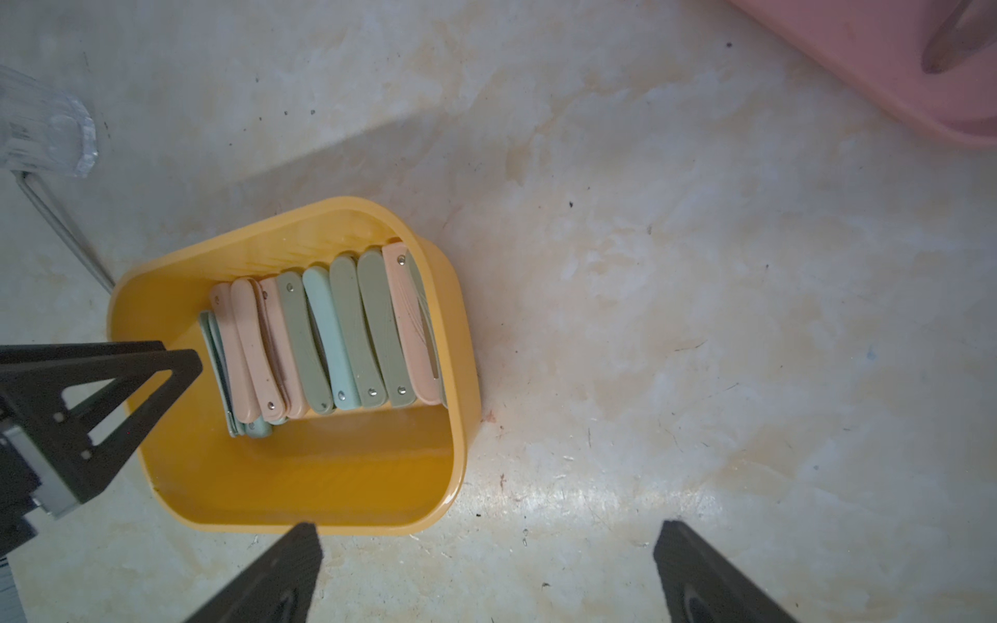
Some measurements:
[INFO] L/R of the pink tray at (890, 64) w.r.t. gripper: right
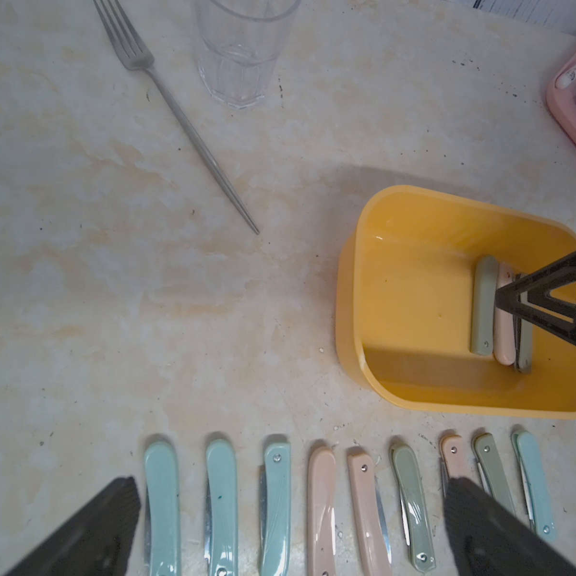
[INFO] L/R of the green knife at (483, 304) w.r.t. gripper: right
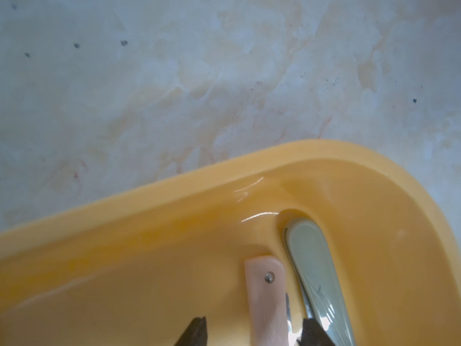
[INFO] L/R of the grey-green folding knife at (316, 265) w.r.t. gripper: right
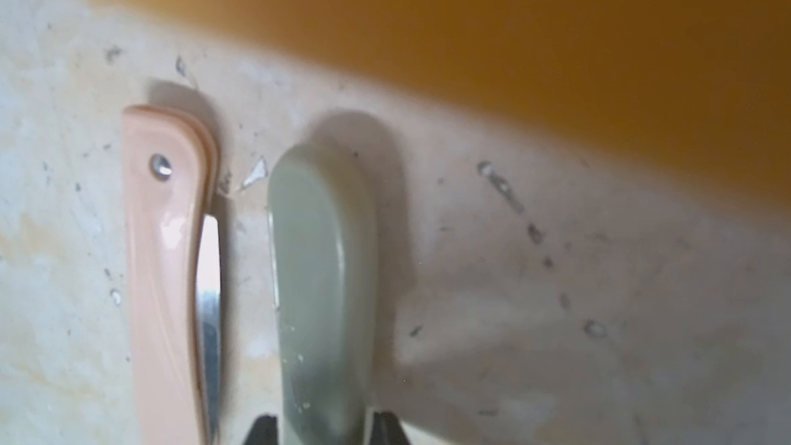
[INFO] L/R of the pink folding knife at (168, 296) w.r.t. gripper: left
